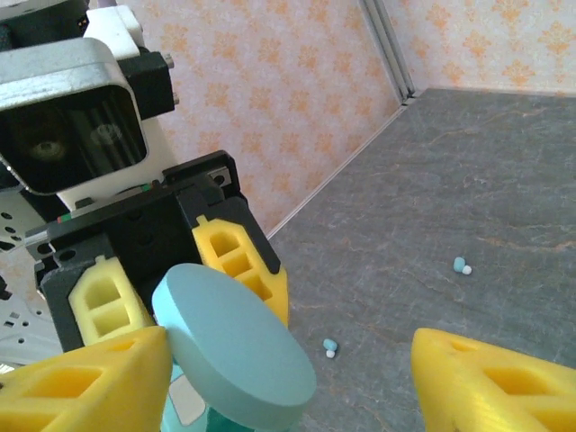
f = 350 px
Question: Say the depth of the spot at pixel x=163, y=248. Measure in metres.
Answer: Seen from the camera, the spot at pixel x=163, y=248 lies at a depth of 0.164 metres.

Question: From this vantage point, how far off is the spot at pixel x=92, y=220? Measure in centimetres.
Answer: The estimated depth of the spot at pixel x=92, y=220 from the camera is 14.2 centimetres.

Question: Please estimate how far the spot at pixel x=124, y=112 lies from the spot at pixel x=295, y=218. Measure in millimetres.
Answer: From the spot at pixel x=124, y=112 to the spot at pixel x=295, y=218 it is 663 millimetres.

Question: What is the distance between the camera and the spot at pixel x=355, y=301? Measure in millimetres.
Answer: The spot at pixel x=355, y=301 is at a depth of 544 millimetres.

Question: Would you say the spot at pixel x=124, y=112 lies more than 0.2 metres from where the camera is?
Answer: No

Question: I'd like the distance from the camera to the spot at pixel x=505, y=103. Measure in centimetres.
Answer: The depth of the spot at pixel x=505, y=103 is 66.4 centimetres.

